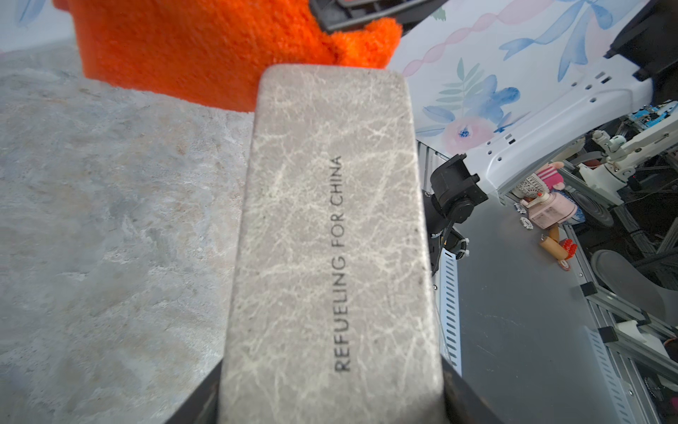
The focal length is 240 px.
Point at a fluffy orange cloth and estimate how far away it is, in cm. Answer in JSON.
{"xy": [196, 50], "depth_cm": 10.5}
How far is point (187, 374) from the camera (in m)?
0.25
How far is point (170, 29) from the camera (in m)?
0.10
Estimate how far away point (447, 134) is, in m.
0.68
